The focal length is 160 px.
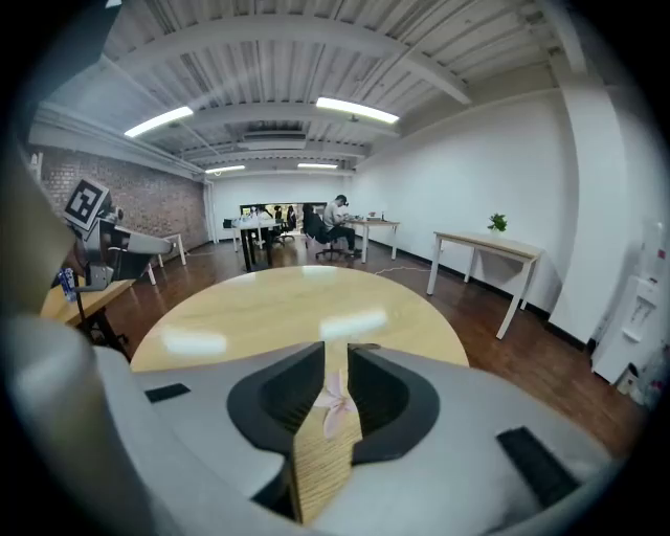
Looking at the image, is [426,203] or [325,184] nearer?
[426,203]

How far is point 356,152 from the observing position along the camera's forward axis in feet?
12.889

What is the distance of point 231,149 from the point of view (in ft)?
9.925

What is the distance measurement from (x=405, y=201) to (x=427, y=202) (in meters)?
0.597

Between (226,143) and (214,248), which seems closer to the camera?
(226,143)

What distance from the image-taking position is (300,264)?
8.924 feet

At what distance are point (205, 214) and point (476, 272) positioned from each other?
755.3 cm

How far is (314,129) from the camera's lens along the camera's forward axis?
2927 millimetres

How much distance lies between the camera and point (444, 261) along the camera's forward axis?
2.421 m

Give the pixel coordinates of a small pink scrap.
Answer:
[336, 402]

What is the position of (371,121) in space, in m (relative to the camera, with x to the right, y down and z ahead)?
(0.653, -2.701, 2.337)

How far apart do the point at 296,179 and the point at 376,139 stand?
112.38 inches

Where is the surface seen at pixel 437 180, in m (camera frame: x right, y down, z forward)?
(1.702, -1.449, 2.235)

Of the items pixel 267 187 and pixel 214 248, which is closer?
pixel 214 248

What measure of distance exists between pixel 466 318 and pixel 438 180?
2219 mm

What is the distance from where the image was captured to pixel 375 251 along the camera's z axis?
3.568 m

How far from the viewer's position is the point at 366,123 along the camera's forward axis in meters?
2.331

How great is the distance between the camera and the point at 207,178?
395.5 centimetres
